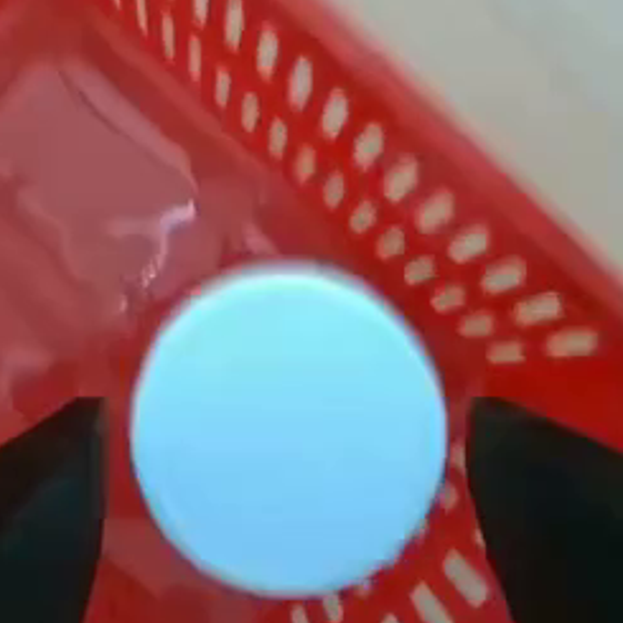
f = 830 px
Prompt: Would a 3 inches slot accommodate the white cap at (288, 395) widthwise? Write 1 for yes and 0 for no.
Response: 1

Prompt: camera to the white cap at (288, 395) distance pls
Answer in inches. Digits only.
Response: 3.6

